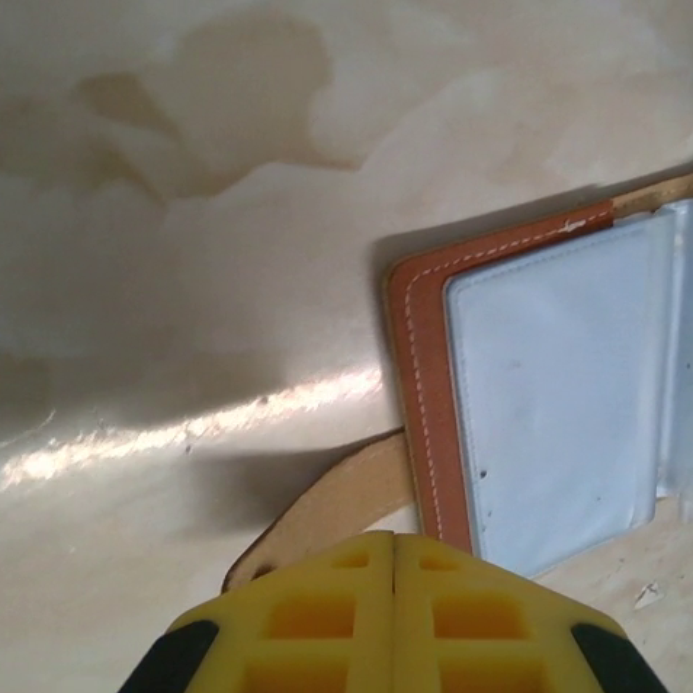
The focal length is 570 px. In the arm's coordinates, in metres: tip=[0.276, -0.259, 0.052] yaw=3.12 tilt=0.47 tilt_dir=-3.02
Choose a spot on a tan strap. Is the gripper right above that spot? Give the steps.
Tan strap: pixel (368, 485)
Going straight down, the gripper lands at: (315, 449)
Gap right in the picture ≈ 0.011 m
Gap up in the picture ≈ -0.012 m
Picture right, in the arm's axes = (cos(yaw), sin(yaw)) = (cos(3.12), sin(3.12)) = (-1.000, 0.022)
Picture up, in the arm's axes = (-sin(yaw), cos(yaw)) = (-0.022, -1.000)
Move = gap right × picture right + gap up × picture up = 0.011 × (-1.000, 0.022) + (-0.012) × (-0.022, -1.000) = (-0.011, 0.012) m
Goal = tip + move = (0.276, -0.259) + (-0.011, 0.012) = (0.265, -0.247) m
Distance to move = √((-0.011)² + 0.012²) = 0.016 m
Lined up (within 0.02 m)? 0.016 < 0.02, so yes
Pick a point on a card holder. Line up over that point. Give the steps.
Card holder: pixel (642, 359)
Going straight down, the gripper lands at: (315, 449)
Gap right in the picture ≈ 0.082 m
Gap up in the picture ≈ 0.012 m
Picture right, in the arm's axes = (cos(yaw), sin(yaw)) = (cos(3.12), sin(3.12)) = (-1.000, 0.022)
Picture up, in the arm's axes = (-sin(yaw), cos(yaw)) = (-0.022, -1.000)
Move = gap right × picture right + gap up × picture up = 0.082 × (-1.000, 0.022) + 0.012 × (-0.022, -1.000) = (-0.082, -0.010) m
Goal = tip + move = (0.276, -0.259) + (-0.082, -0.010) = (0.194, -0.269) m
Distance to move = √((-0.082)² + (-0.010)²) = 0.083 m
Lined up before moving (within 0.02 m)? 0.083 ≥ 0.02, so no
